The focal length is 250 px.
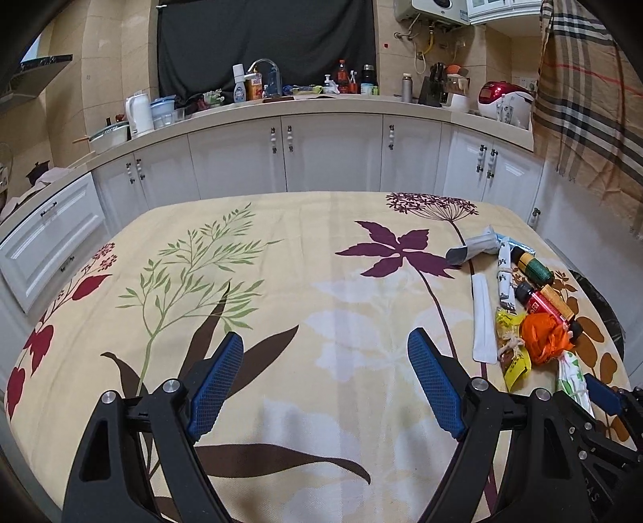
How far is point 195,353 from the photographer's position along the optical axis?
16.7cm

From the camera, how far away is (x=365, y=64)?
1163 mm

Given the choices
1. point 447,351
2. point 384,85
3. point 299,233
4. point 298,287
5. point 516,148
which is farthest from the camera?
point 384,85

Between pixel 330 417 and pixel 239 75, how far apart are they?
144.3cm

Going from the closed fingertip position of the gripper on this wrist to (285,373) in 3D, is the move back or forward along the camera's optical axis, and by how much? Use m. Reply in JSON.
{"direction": "forward", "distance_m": 0.028}

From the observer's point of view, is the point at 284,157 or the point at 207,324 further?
the point at 284,157

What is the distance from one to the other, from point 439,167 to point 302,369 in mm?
1205

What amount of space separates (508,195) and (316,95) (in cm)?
122.8

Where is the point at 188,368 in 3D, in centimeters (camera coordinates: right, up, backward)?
(-10.4, -7.5, -15.6)

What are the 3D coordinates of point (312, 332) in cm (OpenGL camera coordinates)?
(-1.0, -4.8, -18.7)

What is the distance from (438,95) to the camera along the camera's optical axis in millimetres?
1046

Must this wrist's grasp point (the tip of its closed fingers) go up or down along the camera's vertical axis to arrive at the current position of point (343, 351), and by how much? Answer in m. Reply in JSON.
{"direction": "down", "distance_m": 0.025}

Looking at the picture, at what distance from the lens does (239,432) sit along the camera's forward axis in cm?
12.2

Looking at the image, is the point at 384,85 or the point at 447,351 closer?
the point at 447,351

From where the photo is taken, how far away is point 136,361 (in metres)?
0.154

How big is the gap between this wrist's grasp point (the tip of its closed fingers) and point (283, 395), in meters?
0.056

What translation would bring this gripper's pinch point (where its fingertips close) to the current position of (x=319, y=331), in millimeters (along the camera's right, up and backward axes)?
(-4, -13, -57)

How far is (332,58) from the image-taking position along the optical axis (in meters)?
1.134

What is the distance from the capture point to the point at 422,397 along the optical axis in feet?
0.457

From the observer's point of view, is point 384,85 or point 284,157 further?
point 384,85

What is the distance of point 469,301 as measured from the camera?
20.3cm

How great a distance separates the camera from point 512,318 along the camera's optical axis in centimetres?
16.3

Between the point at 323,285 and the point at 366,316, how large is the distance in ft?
0.172

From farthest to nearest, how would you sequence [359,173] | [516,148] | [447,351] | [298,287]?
[359,173] → [516,148] → [298,287] → [447,351]

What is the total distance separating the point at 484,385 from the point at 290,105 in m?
1.058

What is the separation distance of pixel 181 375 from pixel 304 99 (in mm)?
1049

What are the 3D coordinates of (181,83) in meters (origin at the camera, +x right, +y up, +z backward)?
(-0.960, 1.248, -1.077)
